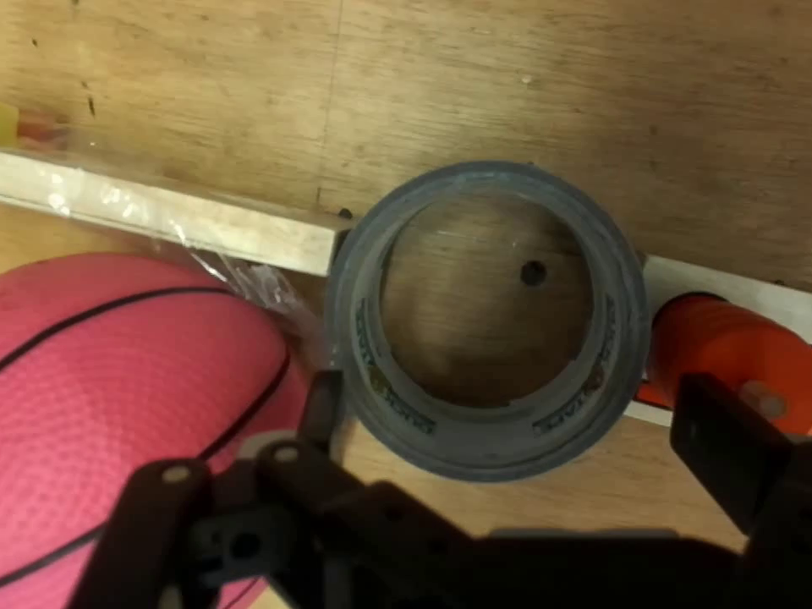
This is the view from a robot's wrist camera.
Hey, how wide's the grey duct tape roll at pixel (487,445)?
3.5 inches
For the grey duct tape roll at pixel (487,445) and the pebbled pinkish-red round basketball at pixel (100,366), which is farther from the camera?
the grey duct tape roll
